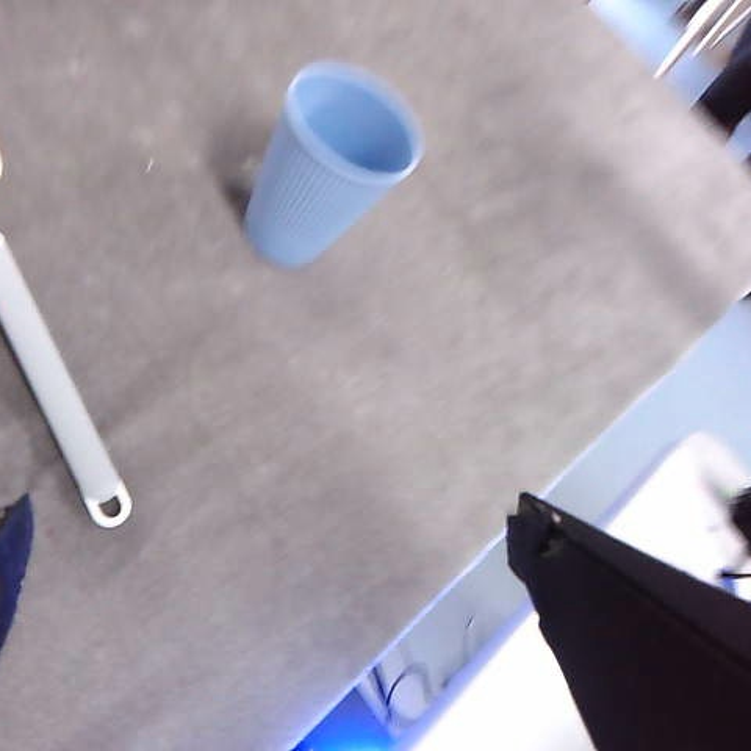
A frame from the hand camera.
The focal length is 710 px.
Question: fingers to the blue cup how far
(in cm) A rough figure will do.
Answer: approximately 34 cm

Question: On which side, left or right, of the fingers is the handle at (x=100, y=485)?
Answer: left

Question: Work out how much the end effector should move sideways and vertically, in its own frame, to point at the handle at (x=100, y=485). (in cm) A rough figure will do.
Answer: 8 cm left, then 10 cm down

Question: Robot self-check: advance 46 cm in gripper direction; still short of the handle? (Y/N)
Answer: N

